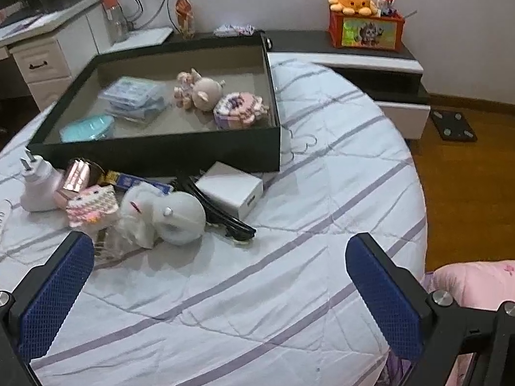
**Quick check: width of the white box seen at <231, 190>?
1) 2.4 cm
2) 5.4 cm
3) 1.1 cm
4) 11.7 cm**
2

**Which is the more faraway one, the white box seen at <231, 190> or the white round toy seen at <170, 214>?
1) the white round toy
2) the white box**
2

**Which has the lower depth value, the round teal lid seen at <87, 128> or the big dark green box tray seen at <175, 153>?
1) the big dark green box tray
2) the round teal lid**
1

